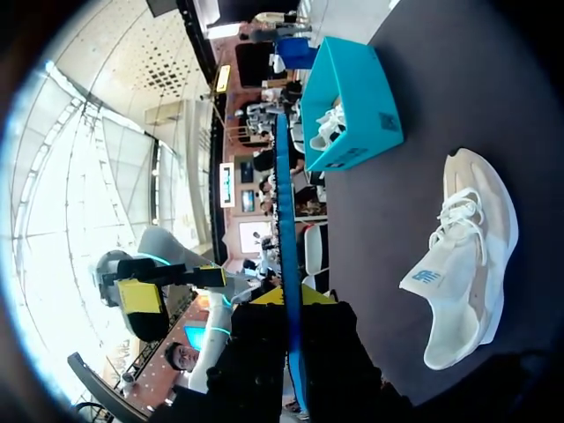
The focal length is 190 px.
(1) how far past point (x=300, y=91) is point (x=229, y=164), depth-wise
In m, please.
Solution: 2.70
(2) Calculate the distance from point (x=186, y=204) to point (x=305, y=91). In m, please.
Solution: 6.99
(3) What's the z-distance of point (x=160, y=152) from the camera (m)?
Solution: 4.97
